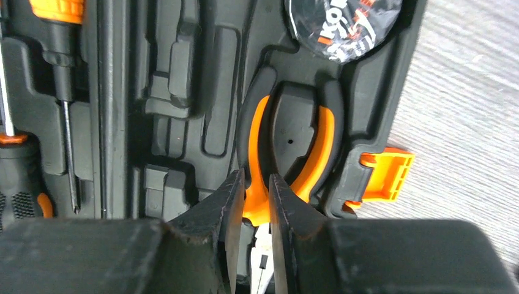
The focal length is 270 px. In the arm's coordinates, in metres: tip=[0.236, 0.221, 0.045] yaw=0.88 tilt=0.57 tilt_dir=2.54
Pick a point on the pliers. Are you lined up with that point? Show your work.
Pliers: at (254, 148)
Going straight down, the gripper lands at: (255, 176)
Error right in the image ≈ -0.001 m
Error up in the image ≈ 0.015 m
Image right, in the arm's axes = (cos(yaw), sin(yaw)) = (cos(0.88), sin(0.88)) = (0.637, 0.771)
Image up, in the arm's axes = (-sin(yaw), cos(yaw)) = (-0.771, 0.637)
Move = error right × image right + error up × image up = -0.001 × (0.637, 0.771) + 0.015 × (-0.771, 0.637) = (-0.012, 0.009) m
Target = tip + move = (0.236, 0.221) + (-0.012, 0.009) = (0.224, 0.230) m
Distance to move = √((-0.012)² + 0.009²) = 0.015 m
Lined up (within 0.02 m)? 0.015 < 0.02, so yes
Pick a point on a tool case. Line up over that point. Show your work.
Tool case: at (175, 53)
Going straight down, the gripper lands at: (255, 176)
Error right in the image ≈ -0.042 m
Error up in the image ≈ 0.066 m
Image right, in the arm's axes = (cos(yaw), sin(yaw)) = (cos(0.88), sin(0.88)) = (0.637, 0.771)
Image up, in the arm's axes = (-sin(yaw), cos(yaw)) = (-0.771, 0.637)
Move = error right × image right + error up × image up = -0.042 × (0.637, 0.771) + 0.066 × (-0.771, 0.637) = (-0.078, 0.010) m
Target = tip + move = (0.236, 0.221) + (-0.078, 0.010) = (0.158, 0.231) m
Distance to move = √((-0.078)² + 0.010²) = 0.079 m
Already lined up (within 0.02 m)? 0.079 ≥ 0.02, so no
